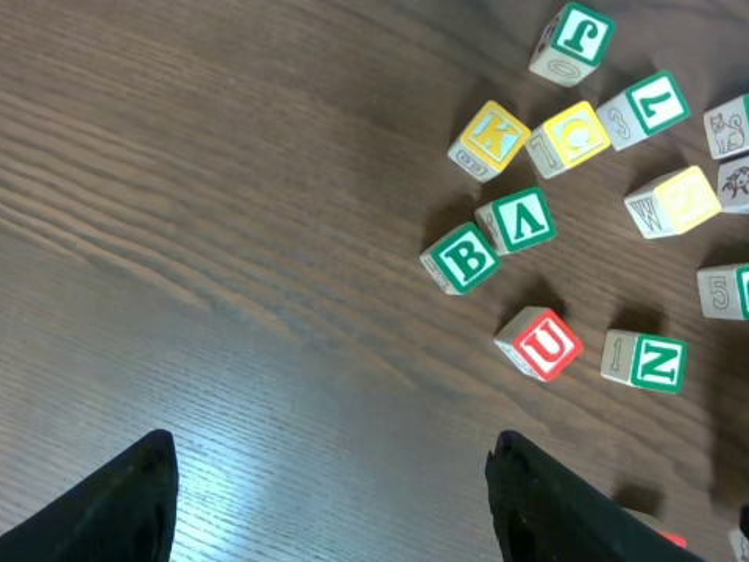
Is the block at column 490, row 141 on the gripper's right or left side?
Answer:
Hmm, right.
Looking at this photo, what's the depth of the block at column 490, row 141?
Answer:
Around 28.0 cm.
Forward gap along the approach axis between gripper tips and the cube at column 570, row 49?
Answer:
Around 24.1 cm to go.
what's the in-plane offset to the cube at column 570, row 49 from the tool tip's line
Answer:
You'd go 13.5 cm to the right and 6.5 cm up.
